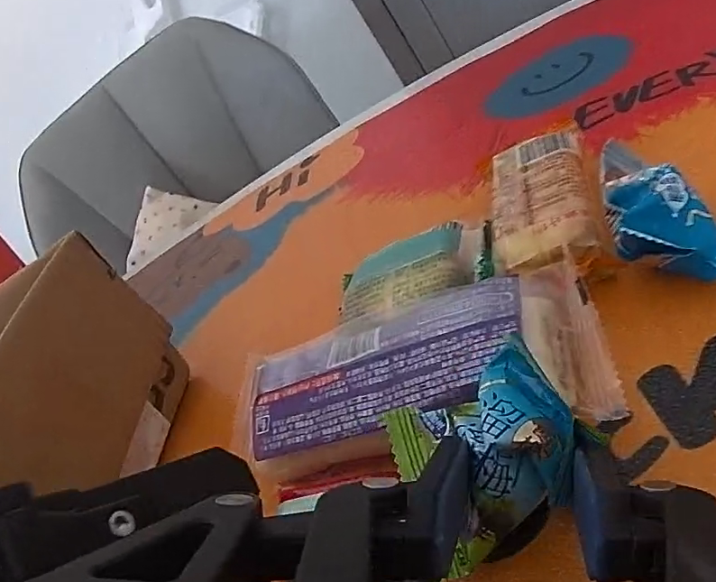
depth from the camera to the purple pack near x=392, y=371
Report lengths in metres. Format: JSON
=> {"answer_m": 0.202}
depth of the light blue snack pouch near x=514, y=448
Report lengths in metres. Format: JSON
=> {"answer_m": 0.131}
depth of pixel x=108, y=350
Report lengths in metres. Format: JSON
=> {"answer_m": 0.298}
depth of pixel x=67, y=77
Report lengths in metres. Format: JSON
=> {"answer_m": 1.878}
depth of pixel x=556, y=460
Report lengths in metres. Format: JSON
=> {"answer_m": 0.129}
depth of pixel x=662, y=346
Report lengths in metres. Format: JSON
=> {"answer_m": 0.182}
